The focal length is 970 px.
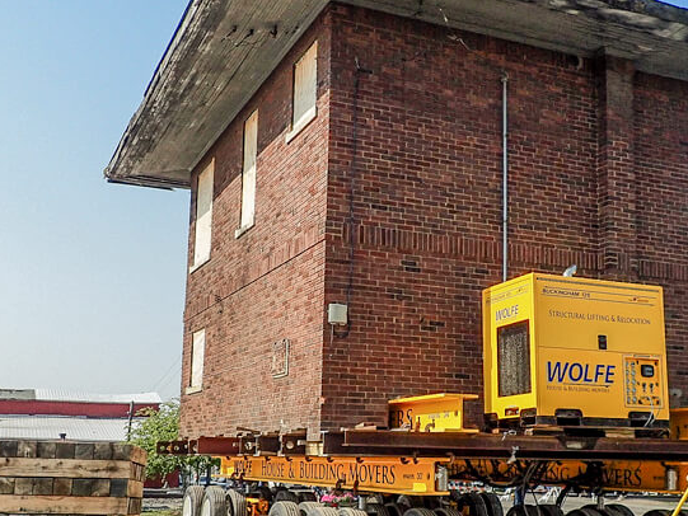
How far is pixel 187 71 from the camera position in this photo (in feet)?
49.9

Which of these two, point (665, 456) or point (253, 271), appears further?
point (253, 271)

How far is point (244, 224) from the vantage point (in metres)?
15.4

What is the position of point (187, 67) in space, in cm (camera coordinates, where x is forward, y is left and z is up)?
(1506, 234, 287)

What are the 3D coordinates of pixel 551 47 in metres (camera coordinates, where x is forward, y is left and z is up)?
(13.45, -2.90, 2.94)

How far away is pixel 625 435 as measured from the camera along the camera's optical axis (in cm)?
1025

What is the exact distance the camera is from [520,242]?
12716mm

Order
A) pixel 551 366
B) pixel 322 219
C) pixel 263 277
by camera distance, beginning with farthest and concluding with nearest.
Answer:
pixel 263 277 > pixel 322 219 > pixel 551 366

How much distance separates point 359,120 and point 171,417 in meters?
20.9

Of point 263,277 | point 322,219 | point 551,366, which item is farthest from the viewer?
point 263,277

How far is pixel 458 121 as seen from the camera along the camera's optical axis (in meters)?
12.7

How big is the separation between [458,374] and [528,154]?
3.22m

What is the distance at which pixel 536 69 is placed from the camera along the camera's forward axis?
1335 centimetres

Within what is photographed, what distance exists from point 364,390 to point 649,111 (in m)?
6.12

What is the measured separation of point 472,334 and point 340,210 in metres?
2.30

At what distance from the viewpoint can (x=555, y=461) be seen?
11.2m

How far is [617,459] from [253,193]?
704 centimetres

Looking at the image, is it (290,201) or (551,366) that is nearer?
(551,366)

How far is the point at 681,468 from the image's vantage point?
37.5 feet

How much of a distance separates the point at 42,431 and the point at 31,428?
0.65m

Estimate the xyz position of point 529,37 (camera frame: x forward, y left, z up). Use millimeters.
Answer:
(13224, -2547, 3026)

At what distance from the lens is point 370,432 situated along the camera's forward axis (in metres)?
9.49

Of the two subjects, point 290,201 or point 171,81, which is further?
point 171,81
